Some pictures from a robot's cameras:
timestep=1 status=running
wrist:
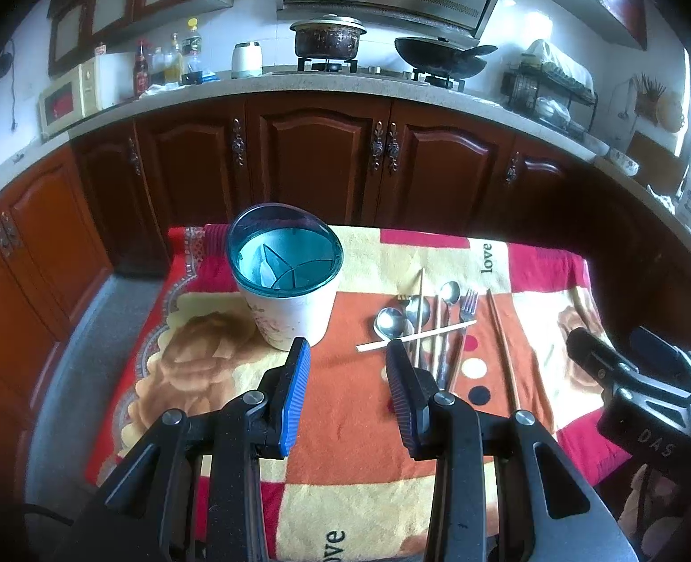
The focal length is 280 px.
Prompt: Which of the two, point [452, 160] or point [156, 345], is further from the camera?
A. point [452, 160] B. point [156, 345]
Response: A

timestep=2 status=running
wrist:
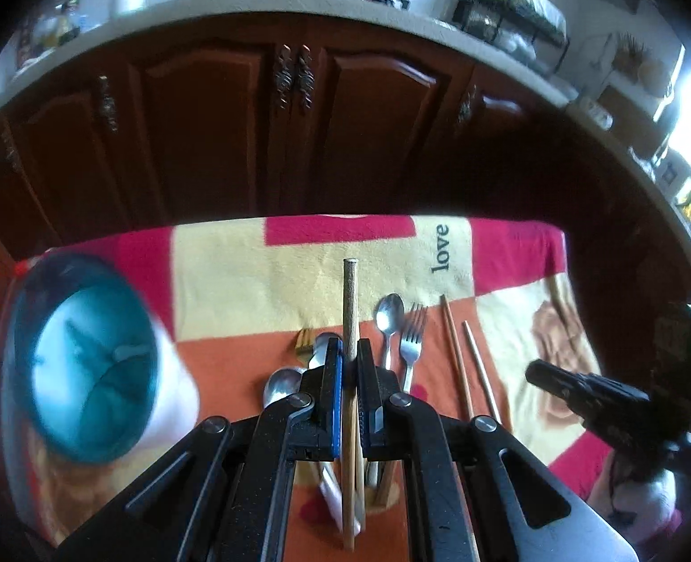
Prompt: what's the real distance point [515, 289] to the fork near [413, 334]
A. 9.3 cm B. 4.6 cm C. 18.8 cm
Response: C

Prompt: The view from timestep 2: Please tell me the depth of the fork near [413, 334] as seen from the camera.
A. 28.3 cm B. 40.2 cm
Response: A

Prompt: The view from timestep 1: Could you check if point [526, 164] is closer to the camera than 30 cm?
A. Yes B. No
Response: B

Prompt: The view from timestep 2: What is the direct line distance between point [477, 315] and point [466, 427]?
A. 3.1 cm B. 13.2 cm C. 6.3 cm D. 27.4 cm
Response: D

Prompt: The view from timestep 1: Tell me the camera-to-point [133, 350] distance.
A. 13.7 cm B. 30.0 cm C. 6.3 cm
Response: B

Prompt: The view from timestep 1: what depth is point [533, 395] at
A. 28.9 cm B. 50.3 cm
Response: A

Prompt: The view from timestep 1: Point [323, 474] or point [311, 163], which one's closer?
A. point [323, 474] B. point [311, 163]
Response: A

